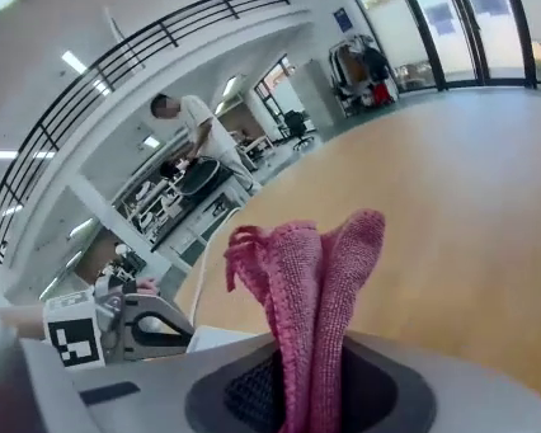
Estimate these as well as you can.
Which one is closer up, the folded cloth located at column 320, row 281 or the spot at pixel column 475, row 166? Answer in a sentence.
Between the folded cloth located at column 320, row 281 and the spot at pixel column 475, row 166, the one that comes first in depth is the folded cloth located at column 320, row 281.
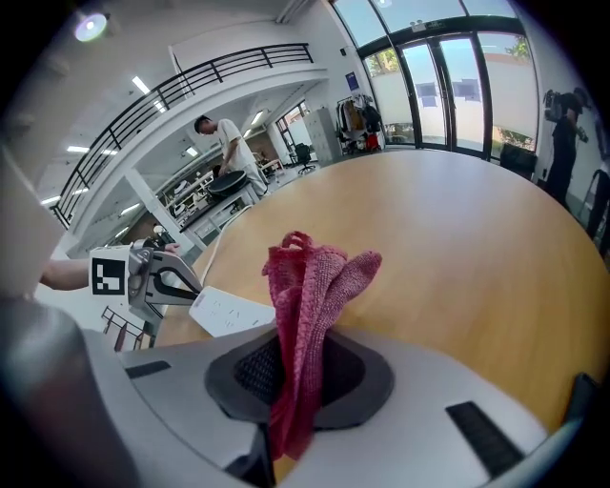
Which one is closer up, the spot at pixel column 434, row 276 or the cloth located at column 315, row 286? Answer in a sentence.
Between the spot at pixel column 434, row 276 and the cloth located at column 315, row 286, the one that comes first in depth is the cloth located at column 315, row 286.
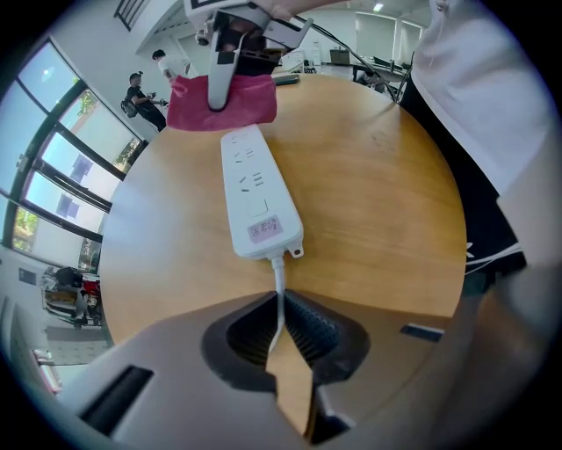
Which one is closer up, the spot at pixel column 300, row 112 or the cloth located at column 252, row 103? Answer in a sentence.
Between the spot at pixel column 300, row 112 and the cloth located at column 252, row 103, the one that comes first in depth is the cloth located at column 252, row 103.
